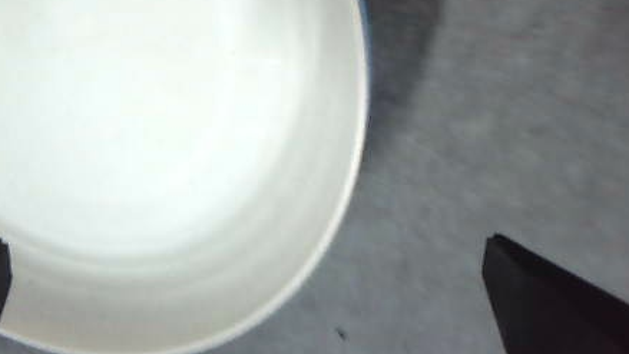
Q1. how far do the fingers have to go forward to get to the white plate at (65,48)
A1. 10.3 cm.

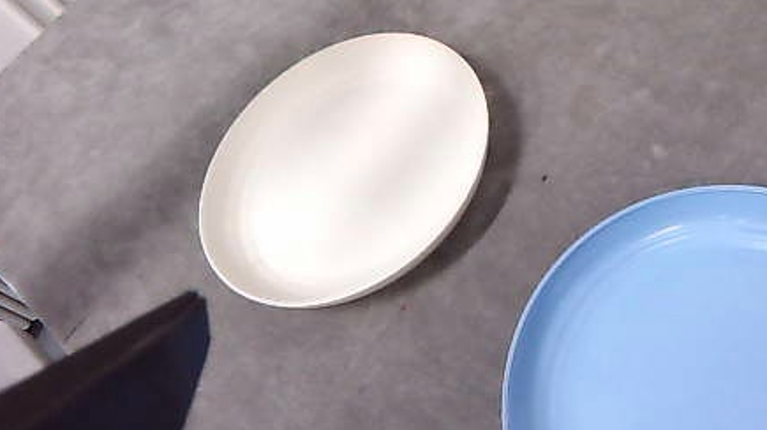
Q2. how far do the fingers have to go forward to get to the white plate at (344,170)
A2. 36.8 cm.

